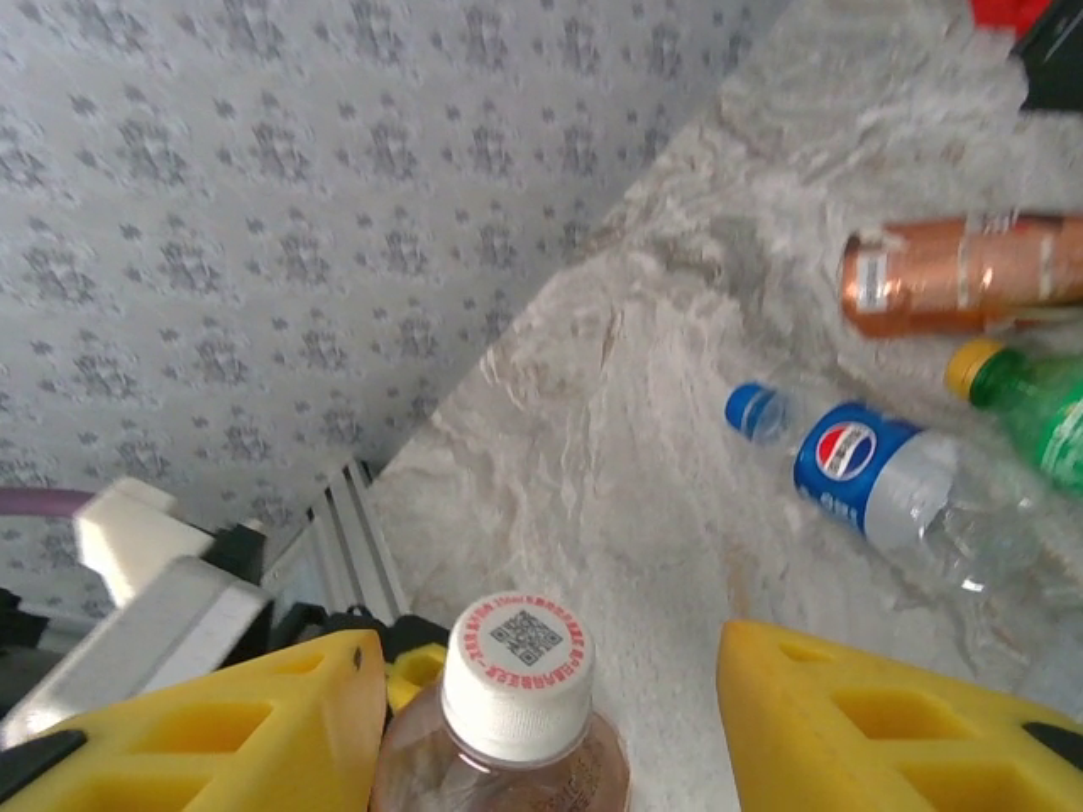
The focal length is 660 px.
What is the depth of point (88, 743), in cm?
6.2
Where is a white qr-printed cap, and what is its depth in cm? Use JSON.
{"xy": [520, 652], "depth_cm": 13.0}
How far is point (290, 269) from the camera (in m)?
0.55
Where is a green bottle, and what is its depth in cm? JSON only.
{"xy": [1036, 393], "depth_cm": 26.5}
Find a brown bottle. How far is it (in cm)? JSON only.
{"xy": [987, 271], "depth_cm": 29.2}
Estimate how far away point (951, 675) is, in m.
0.28
